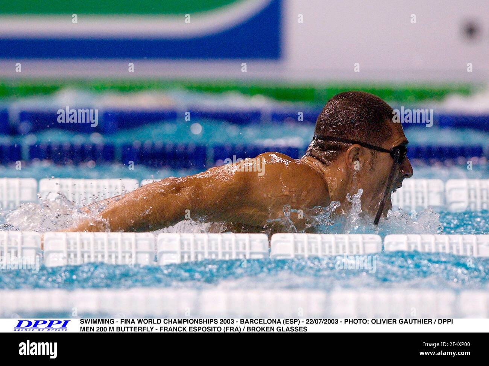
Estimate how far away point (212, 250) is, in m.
4.582
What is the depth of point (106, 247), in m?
4.410
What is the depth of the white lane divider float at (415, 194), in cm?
741.8
